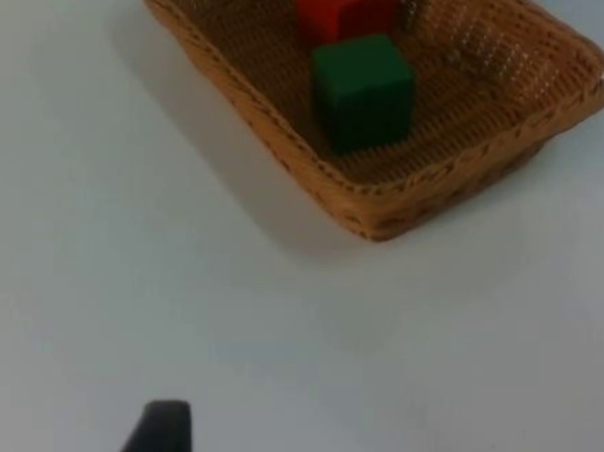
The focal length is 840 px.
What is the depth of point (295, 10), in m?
0.636
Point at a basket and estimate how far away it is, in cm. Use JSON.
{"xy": [509, 77], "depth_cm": 54.5}
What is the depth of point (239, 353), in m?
0.458
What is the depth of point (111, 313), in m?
0.481
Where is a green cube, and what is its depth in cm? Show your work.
Position in the image: (363, 79)
Endpoints: (352, 40), (376, 145)
Apparent size = sqrt((376 - 352)^2 + (145 - 40)^2) = 108 px
Real size: about 6.6 cm
Depth = focal length * real size / apparent size = 840 * 6.6 / 108 = 51.3 cm
